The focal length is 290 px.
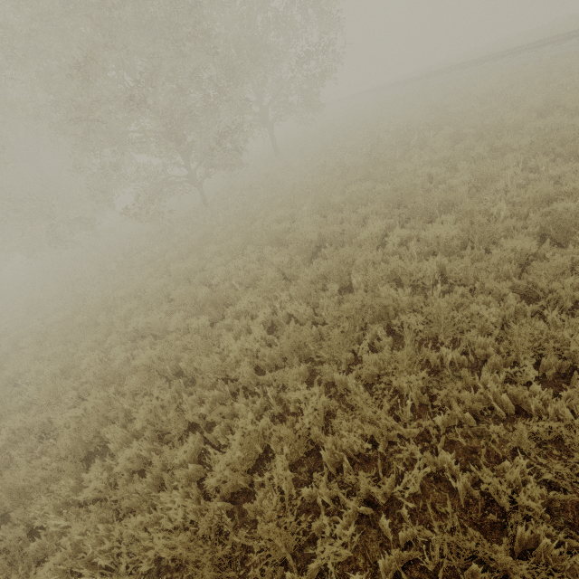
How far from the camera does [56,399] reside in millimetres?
6395

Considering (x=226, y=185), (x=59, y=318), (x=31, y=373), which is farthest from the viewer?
(x=226, y=185)

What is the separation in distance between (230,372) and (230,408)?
2.31ft

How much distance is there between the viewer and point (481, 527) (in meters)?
2.70

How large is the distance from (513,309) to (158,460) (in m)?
5.58

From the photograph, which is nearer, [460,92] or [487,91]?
[487,91]

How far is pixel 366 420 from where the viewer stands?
12.1 feet

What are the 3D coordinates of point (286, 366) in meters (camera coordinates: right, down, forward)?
(-0.06, 1.35, 5.04)

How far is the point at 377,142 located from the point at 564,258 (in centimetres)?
1179

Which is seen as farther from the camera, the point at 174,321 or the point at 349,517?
the point at 174,321

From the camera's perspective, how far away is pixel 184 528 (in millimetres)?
3646

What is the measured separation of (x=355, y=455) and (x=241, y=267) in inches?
229

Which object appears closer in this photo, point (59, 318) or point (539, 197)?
point (539, 197)

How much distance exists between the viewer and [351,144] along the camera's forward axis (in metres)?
15.7

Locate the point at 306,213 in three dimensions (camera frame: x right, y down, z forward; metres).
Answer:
(0.58, -2.61, 9.99)

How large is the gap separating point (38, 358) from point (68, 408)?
3354mm

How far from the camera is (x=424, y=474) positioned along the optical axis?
288 cm

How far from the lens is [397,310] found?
5000 mm

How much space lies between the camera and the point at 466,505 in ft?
9.40

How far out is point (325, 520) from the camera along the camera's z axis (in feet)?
9.42

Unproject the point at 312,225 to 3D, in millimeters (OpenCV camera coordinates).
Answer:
(710, -1964, 8914)

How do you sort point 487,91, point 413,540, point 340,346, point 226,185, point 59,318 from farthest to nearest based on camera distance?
point 226,185
point 487,91
point 59,318
point 340,346
point 413,540
